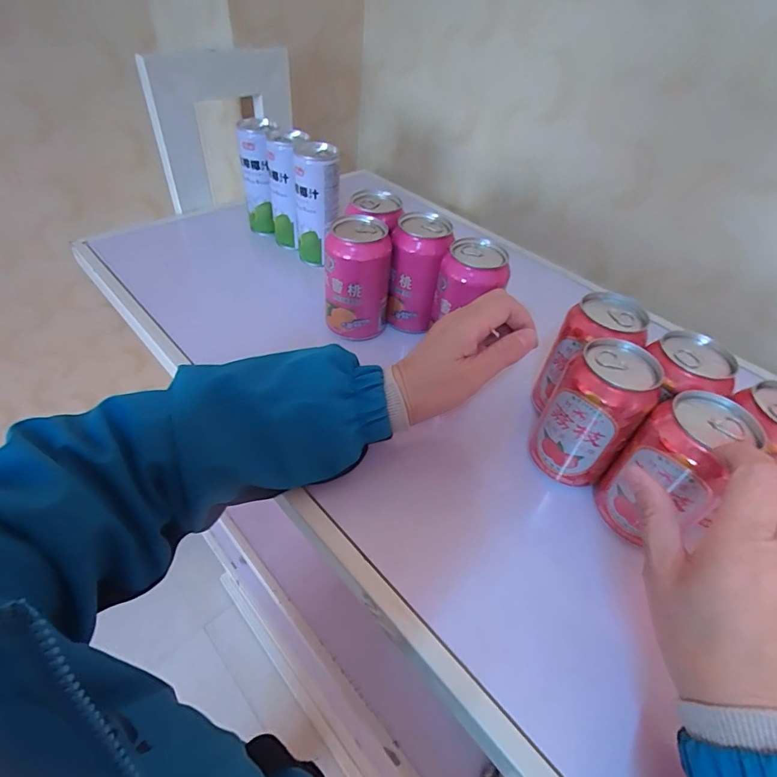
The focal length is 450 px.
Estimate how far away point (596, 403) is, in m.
0.32
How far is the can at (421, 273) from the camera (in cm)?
46.2
